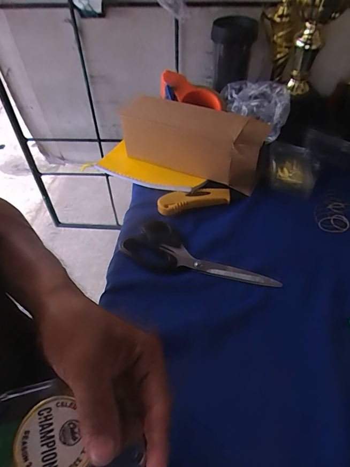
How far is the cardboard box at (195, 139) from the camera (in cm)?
55.5
